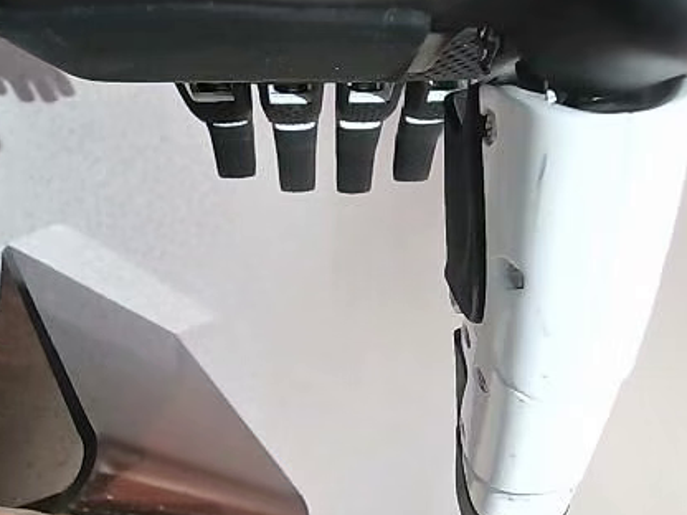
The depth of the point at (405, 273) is 113 cm.
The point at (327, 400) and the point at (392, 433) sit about 25 cm from each other.
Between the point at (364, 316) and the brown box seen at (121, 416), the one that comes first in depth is the brown box seen at (121, 416).
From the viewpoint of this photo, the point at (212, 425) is 56 cm away.
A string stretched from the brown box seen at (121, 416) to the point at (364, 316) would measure 69 cm.
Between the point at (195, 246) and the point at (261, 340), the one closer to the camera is the point at (195, 246).
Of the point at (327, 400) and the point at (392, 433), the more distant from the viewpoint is the point at (392, 433).
